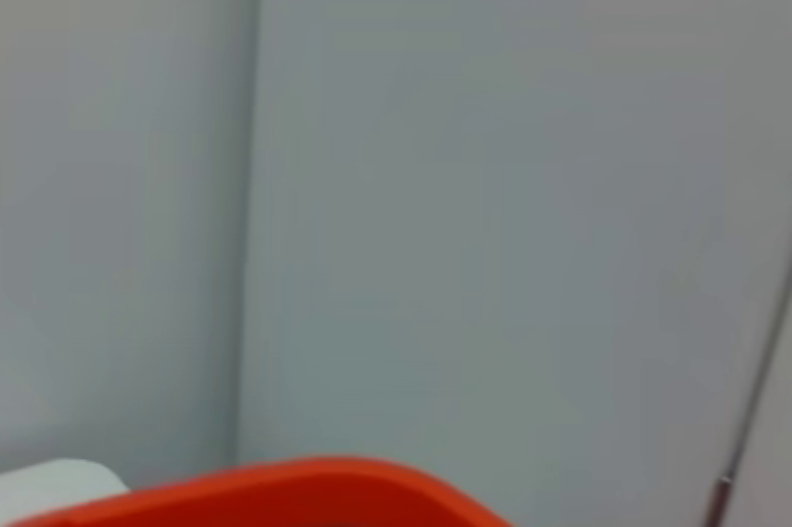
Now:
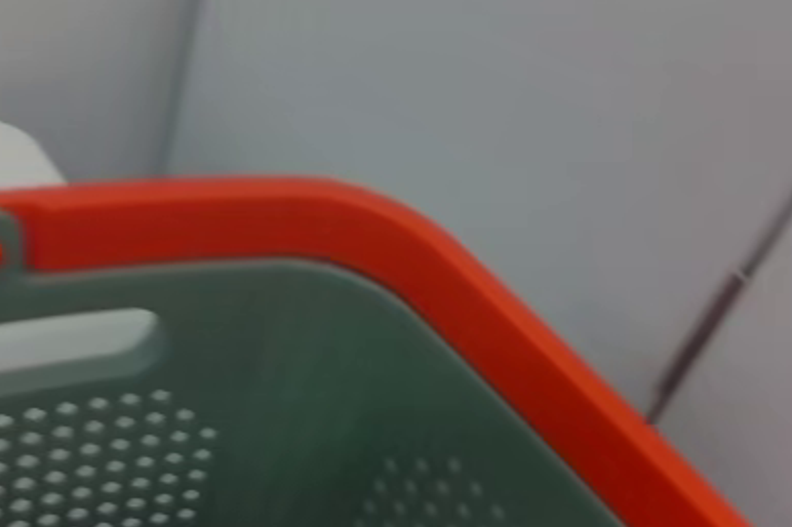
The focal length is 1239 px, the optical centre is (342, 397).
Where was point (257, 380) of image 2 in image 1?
out of view
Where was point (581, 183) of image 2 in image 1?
[589, 417]
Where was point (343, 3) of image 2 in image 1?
[359, 295]
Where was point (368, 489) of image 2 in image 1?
out of view
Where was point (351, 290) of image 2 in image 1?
out of view
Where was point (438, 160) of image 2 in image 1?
[463, 418]
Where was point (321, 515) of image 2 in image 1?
out of view
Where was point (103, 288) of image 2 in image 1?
out of view
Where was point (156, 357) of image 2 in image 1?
out of view
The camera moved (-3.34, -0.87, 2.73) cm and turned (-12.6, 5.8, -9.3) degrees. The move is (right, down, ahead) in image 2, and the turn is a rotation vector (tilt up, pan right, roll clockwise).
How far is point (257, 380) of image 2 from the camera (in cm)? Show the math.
Match in image 1: out of view, so can't triangulate
Depth by eye ≈ 39.1 cm
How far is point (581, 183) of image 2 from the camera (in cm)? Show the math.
Match in image 1: (589, 417)
Lens distortion: small
With the camera's turn undone = (589, 417) rotated by (12.6, -5.8, 9.3) degrees = (480, 174)
Disparity in x = 480 − 581 = -101 px
Pixels from centre = 480 − 342 = 138 px
Depth = (focal length × move right − pixels from centre × move ahead) ÷ disparity = (1239 × (-3.34) − 138 × 2.73) ÷ (-101) = (-4138.26 − 376.74) ÷ (-101) = -4515 ÷ (-101) = 44.7 cm
